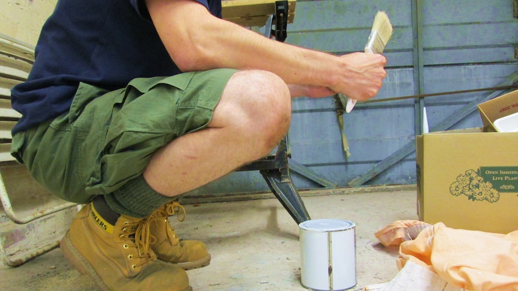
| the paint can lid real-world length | 0.11 m |
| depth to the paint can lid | 0.84 m |
